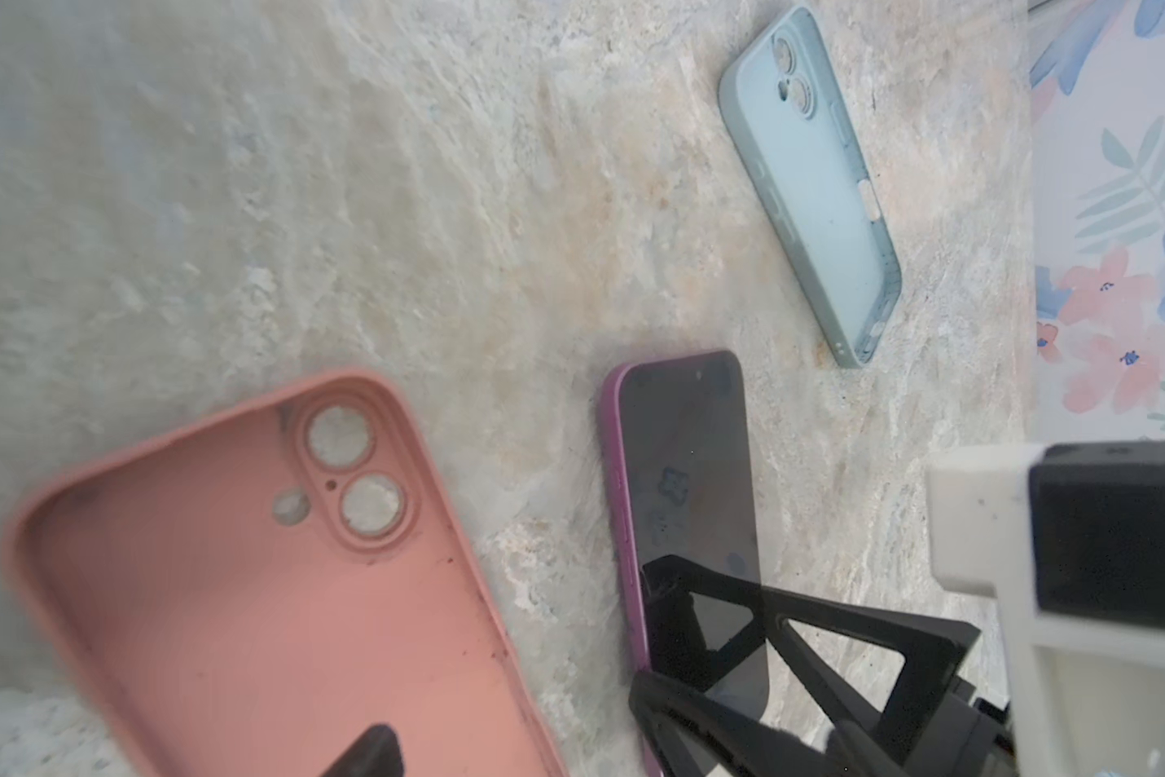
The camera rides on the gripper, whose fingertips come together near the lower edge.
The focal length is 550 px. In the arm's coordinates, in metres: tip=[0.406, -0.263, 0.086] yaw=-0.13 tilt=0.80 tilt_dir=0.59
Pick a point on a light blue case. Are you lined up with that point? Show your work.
Light blue case: at (807, 183)
Where the gripper would land if lowered vertically: (443, 644)
Error right in the picture ~ 0.176 m
Error up in the picture ~ 0.169 m
Picture right, in the arm's axes = (cos(yaw), sin(yaw)) = (cos(-0.13), sin(-0.13)) = (0.992, -0.130)
Picture up, in the arm's axes = (-sin(yaw), cos(yaw)) = (0.130, 0.992)
Move = error right * picture right + error up * picture up = 0.176 * (0.992, -0.130) + 0.169 * (0.130, 0.992) = (0.197, 0.145) m
Goal = tip + move = (0.406, -0.263) + (0.197, 0.145) = (0.603, -0.118) m
Distance to move = sqrt(0.197**2 + 0.145**2) = 0.245 m
Lined up (within 0.02 m)? 0.245 >= 0.02, so no
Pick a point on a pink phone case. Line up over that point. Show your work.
Pink phone case: at (284, 599)
Where the gripper would land if lowered vertically: (443, 644)
Error right in the picture ~ -0.039 m
Error up in the picture ~ 0.017 m
Picture right, in the arm's axes = (cos(yaw), sin(yaw)) = (cos(-0.13), sin(-0.13)) = (0.992, -0.130)
Picture up, in the arm's axes = (-sin(yaw), cos(yaw)) = (0.130, 0.992)
Move = error right * picture right + error up * picture up = -0.039 * (0.992, -0.130) + 0.017 * (0.130, 0.992) = (-0.036, 0.022) m
Goal = tip + move = (0.406, -0.263) + (-0.036, 0.022) = (0.370, -0.241) m
Distance to move = sqrt((-0.036)**2 + 0.022**2) = 0.042 m
Lined up before moving (within 0.02 m)? 0.042 >= 0.02, so no
